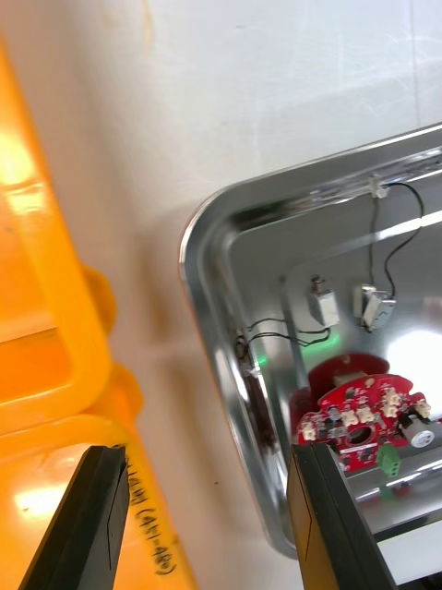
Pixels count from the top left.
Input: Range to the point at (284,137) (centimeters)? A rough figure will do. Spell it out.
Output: Twenty centimetres.
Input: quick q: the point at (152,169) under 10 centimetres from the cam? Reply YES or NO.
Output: NO.
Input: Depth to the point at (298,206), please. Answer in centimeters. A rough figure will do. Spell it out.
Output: Twenty-one centimetres.
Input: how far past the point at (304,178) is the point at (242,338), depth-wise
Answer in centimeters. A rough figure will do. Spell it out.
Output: Five centimetres.
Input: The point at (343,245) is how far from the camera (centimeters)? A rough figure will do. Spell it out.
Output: Twenty-two centimetres.
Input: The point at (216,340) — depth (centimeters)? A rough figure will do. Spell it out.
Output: Nineteen centimetres.
